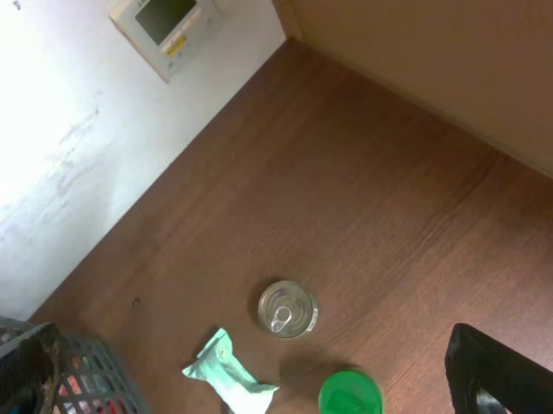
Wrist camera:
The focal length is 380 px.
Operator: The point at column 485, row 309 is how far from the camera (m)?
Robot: 0.460 meters.
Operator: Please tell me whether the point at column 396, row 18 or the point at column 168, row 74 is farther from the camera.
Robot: The point at column 168, row 74.
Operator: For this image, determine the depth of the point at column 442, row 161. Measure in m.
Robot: 0.535 meters.
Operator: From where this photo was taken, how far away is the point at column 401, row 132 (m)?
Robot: 0.566 meters.
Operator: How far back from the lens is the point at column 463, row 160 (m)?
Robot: 0.527 meters.
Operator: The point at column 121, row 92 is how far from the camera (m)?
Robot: 0.520 meters.
